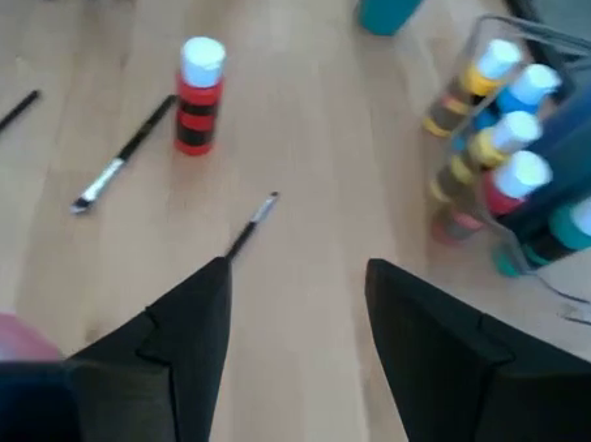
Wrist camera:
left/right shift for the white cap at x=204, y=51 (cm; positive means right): -5.1
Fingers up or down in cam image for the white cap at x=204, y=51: up
